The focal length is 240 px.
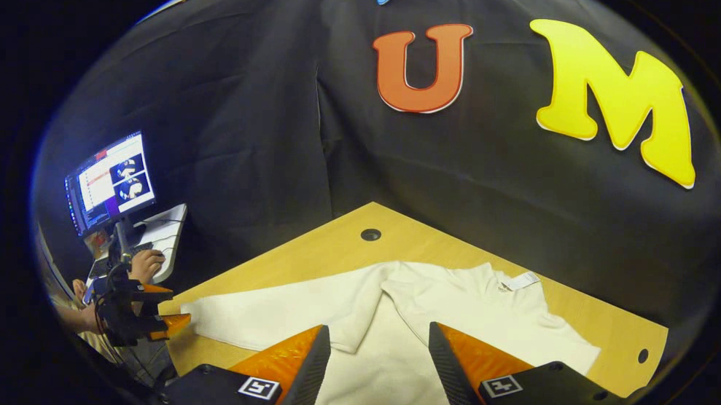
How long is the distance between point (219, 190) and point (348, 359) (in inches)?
35.77

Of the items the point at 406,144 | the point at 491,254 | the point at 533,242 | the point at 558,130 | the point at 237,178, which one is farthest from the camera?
the point at 237,178

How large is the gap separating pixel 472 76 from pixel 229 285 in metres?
0.766

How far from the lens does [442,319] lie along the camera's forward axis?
342 millimetres

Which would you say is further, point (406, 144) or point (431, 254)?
point (406, 144)

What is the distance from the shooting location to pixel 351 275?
0.473 metres

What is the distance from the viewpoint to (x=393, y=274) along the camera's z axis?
0.464 m

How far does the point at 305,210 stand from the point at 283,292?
557 millimetres

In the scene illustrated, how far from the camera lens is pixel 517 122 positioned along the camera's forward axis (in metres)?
0.358

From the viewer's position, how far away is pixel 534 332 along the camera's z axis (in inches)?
10.54

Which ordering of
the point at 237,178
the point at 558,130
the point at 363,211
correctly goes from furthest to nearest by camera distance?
1. the point at 237,178
2. the point at 363,211
3. the point at 558,130

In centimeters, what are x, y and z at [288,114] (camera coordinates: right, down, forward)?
(-27.1, -37.2, 78.6)

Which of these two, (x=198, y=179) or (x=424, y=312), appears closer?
(x=424, y=312)

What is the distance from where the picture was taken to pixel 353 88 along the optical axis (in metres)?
0.673

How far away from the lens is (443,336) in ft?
0.363

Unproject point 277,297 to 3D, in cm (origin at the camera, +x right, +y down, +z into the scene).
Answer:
(-17.6, 21.6, 42.3)

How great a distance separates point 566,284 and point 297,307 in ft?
2.006

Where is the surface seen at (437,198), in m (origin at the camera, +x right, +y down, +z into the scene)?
(0.202, -0.014, 0.598)

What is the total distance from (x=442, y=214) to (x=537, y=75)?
46.9 cm

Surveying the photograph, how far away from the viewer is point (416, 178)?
62.9 cm

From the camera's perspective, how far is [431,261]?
0.516m

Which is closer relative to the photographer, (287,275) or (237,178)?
(287,275)

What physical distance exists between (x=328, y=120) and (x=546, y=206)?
75.1 cm
